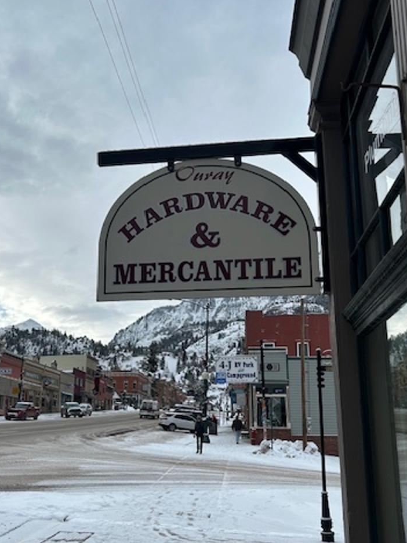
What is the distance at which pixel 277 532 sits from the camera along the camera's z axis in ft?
27.6

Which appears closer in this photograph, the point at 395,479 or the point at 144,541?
the point at 395,479

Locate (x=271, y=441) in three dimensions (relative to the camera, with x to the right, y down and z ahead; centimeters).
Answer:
(313, 786, 2629)

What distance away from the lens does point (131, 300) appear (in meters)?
4.13

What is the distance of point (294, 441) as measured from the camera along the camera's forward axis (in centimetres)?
2809

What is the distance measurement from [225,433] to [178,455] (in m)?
23.3

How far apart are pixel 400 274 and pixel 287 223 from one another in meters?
1.39

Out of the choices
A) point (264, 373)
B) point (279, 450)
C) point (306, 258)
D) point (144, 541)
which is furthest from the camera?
point (264, 373)

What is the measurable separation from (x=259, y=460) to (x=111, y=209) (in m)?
19.4

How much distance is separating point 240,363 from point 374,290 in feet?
85.1

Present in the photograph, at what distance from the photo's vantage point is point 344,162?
434 centimetres

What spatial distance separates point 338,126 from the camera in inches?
175

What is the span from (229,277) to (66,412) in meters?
59.6

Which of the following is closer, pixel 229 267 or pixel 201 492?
pixel 229 267

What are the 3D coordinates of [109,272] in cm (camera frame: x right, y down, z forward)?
(-69, 1, 421)

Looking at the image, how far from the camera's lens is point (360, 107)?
4.06m

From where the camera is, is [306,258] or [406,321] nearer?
[406,321]

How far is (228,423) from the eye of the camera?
7518 cm

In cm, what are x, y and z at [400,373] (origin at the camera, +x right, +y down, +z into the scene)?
(110, 57, 321)

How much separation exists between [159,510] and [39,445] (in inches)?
605

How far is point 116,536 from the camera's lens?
792 centimetres

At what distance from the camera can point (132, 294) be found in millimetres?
4133

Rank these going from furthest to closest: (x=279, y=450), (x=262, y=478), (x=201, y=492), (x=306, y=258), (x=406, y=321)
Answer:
(x=279, y=450)
(x=262, y=478)
(x=201, y=492)
(x=306, y=258)
(x=406, y=321)
